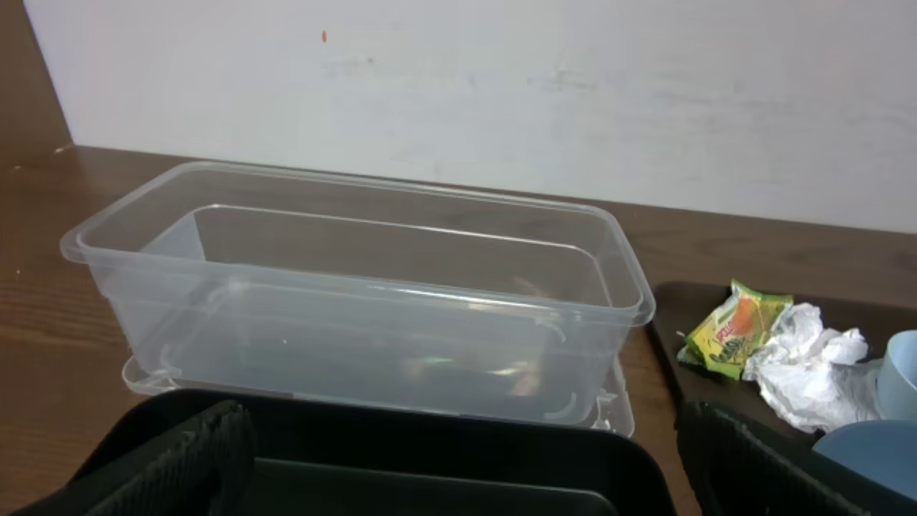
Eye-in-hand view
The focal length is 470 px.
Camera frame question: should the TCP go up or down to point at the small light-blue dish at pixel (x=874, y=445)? Down.
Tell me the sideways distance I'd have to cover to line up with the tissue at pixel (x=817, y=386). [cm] 24.7 cm to the right.
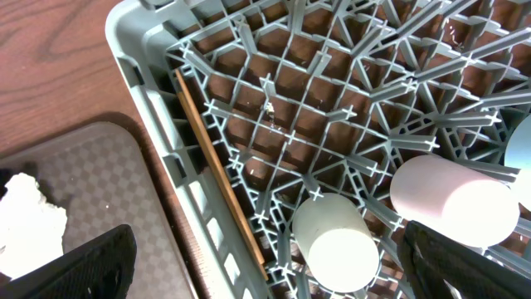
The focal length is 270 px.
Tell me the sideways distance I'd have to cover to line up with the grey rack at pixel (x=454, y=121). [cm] 19.5 cm to the right.
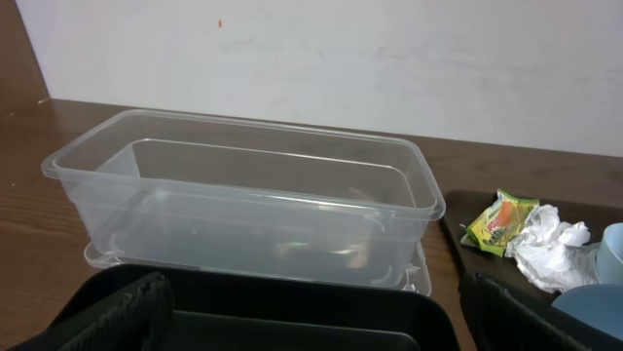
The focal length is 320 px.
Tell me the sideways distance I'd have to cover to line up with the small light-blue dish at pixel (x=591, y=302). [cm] 22.4 cm to the right.
